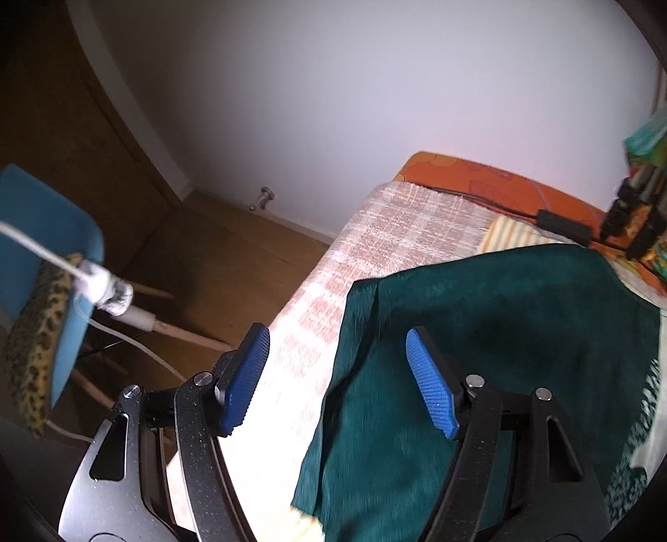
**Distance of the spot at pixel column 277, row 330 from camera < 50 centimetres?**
yes

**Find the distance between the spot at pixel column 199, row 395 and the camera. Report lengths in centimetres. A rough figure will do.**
That's 7 centimetres.

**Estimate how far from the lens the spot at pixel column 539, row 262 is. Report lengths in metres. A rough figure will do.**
Depth: 0.16 metres.

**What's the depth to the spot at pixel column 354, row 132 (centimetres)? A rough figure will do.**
Estimated at 35 centimetres.

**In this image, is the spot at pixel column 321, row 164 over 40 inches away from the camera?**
no

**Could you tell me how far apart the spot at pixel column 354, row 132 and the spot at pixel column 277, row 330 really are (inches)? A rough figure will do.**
About 12 inches, straight-line.

